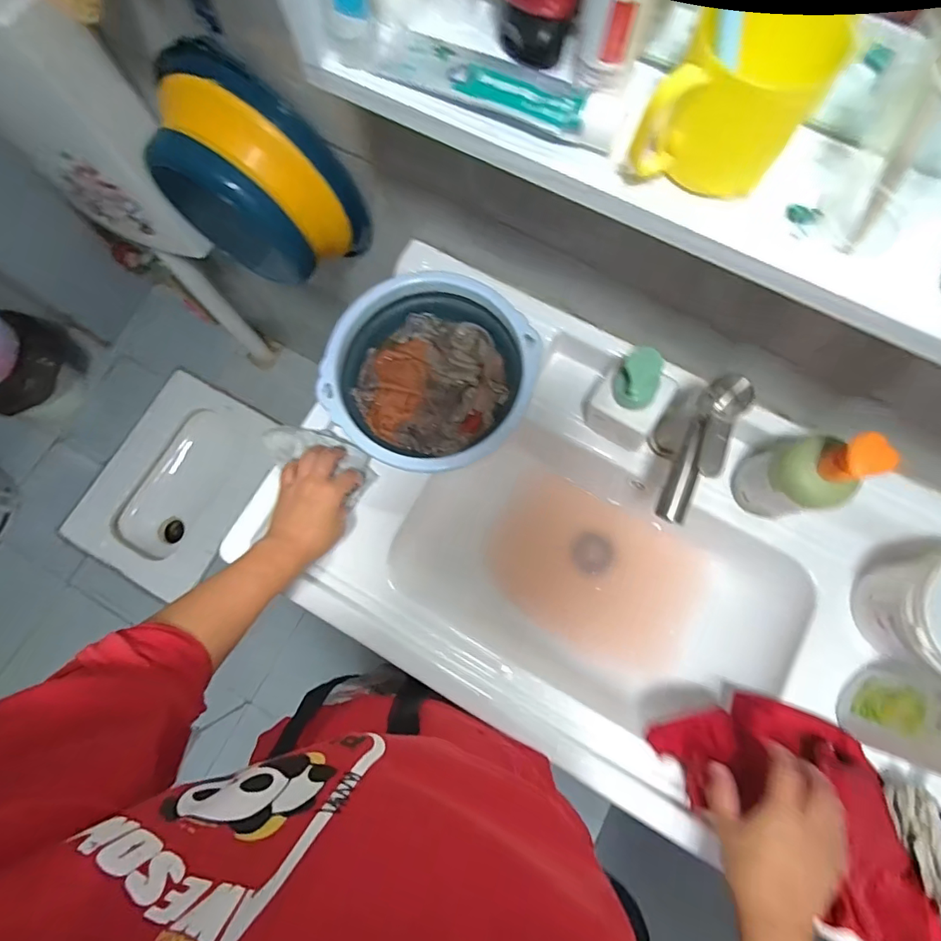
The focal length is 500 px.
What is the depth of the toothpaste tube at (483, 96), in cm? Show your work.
Edge pixels: (382, 53), (618, 130)
Real span ≈ 15.0 cm
Span in pixels = √((618 - 382)² + (130 - 53)²) = 248 px
Distance from the camera = focal length · real span / span in pixels = 500 · 15.0 / 248 = 30.2 cm
